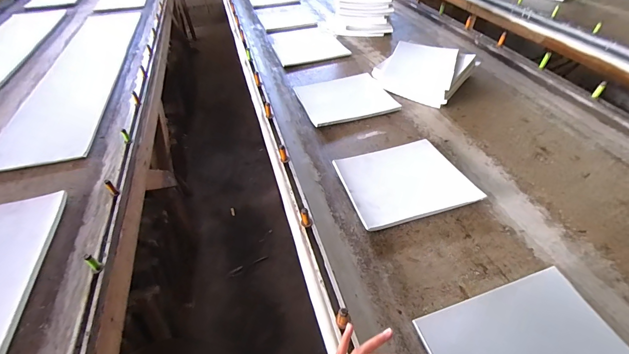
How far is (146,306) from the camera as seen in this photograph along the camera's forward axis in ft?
2.85

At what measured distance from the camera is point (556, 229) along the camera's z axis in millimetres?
576

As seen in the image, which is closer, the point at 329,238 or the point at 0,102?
the point at 329,238

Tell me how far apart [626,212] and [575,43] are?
0.93 metres

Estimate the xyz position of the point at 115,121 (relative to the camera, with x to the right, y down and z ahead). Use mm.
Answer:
(-689, -191, 1003)

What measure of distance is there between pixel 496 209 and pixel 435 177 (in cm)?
13.6

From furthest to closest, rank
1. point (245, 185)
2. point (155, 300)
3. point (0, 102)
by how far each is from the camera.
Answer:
point (245, 185)
point (0, 102)
point (155, 300)

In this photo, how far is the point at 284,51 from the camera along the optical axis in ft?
3.93

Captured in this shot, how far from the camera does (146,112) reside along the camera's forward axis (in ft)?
3.32

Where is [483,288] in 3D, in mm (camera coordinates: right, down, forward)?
(290, 192, 498)

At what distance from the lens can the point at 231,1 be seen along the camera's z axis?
166.4 cm

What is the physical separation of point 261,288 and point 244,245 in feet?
0.90

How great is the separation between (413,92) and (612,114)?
516 mm

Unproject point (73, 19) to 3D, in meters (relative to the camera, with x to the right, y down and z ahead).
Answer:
(-1.510, -0.986, 1.820)

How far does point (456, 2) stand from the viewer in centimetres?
164.6

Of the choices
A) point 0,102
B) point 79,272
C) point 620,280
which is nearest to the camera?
point 620,280

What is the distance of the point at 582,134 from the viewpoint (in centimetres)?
76.0

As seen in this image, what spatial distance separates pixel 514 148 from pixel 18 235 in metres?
1.27

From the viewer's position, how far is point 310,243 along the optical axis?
0.54 meters

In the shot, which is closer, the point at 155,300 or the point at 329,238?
the point at 329,238

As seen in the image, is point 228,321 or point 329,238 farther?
point 228,321

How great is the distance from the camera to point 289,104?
925 mm

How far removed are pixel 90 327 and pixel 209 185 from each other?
4.335 ft
